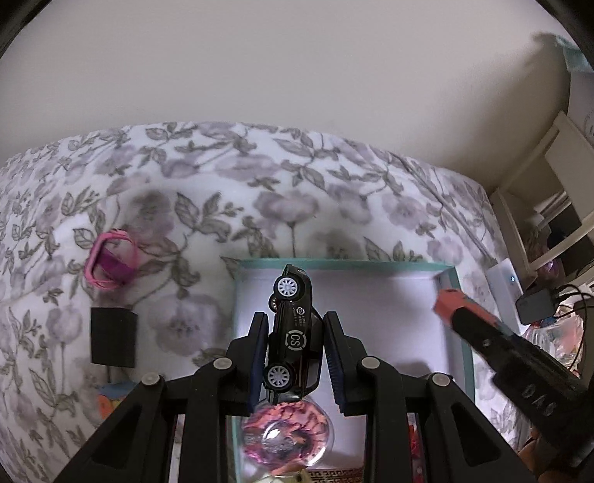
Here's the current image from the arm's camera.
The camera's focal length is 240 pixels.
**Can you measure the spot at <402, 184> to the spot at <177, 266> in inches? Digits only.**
12.2

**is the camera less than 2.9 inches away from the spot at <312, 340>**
No.

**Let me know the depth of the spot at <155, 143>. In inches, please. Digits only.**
11.4

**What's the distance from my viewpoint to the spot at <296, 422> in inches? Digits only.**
5.4

